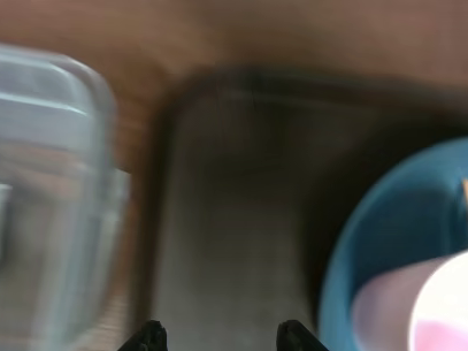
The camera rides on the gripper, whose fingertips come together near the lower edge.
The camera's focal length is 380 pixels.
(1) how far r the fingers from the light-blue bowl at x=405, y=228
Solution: 17.8 centimetres.
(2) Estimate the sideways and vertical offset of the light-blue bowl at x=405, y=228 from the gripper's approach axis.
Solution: Right 11.6 centimetres, then down 4.0 centimetres.
